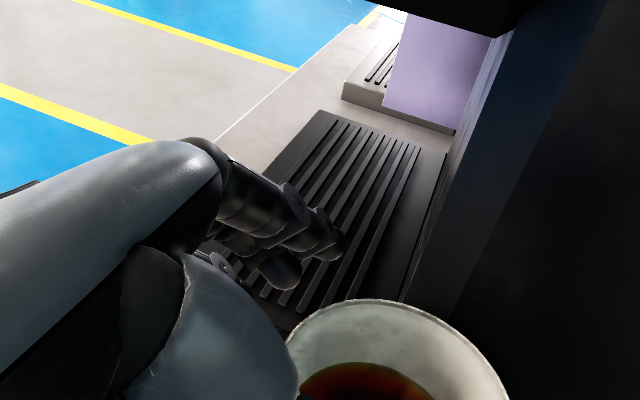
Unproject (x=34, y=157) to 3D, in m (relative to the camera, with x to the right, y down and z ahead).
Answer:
(-0.903, -0.134, 1.635)

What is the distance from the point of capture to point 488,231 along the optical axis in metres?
0.202

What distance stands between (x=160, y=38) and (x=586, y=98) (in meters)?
2.621

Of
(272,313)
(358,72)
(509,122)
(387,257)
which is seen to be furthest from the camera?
(358,72)

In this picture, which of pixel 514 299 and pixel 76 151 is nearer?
pixel 514 299

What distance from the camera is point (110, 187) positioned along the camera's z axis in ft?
0.300

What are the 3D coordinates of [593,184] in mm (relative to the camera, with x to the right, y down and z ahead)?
(93, -5, 176)

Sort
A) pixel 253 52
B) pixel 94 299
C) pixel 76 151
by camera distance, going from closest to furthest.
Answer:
pixel 94 299 → pixel 76 151 → pixel 253 52

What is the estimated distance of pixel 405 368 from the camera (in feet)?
0.774

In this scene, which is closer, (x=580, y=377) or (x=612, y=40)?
(x=612, y=40)

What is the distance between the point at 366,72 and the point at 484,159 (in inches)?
18.20

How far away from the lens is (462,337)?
8.47 inches

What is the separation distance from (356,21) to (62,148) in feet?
6.944

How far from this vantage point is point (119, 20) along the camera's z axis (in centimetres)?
260.4

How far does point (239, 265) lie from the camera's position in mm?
339

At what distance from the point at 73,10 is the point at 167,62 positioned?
702mm

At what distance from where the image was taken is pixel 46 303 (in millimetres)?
65

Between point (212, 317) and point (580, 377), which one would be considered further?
point (580, 377)

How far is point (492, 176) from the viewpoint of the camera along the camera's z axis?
0.196m

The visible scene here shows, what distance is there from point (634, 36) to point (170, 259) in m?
0.143

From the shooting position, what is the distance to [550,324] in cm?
21.4

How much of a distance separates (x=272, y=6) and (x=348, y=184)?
301.6 cm

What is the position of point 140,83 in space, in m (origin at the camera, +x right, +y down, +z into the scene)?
(-0.741, -0.481, 2.132)
